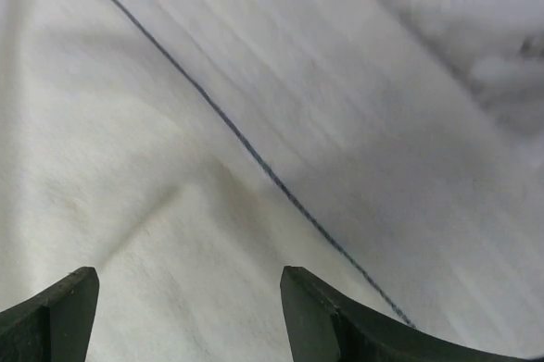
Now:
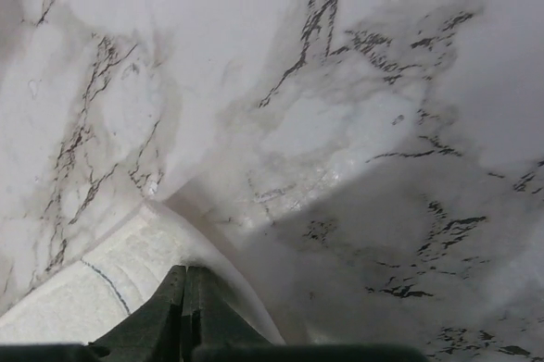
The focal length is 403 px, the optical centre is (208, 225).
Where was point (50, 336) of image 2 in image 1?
out of view
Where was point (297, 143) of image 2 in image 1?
out of view
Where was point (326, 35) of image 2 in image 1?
out of view
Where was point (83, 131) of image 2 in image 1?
out of view
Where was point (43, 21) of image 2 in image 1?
out of view
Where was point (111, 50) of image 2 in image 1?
out of view
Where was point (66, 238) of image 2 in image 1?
out of view
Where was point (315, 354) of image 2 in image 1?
on the gripper
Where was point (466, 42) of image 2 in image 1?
out of view
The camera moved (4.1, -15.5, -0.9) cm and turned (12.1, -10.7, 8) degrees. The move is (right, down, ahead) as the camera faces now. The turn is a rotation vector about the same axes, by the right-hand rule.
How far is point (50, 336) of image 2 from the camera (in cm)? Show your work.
Same point in image 1: out of view, so can't triangulate
Estimated depth: about 22.8 cm
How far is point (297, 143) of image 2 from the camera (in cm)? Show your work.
Same point in image 1: out of view, so can't triangulate
Estimated depth: about 11.8 cm
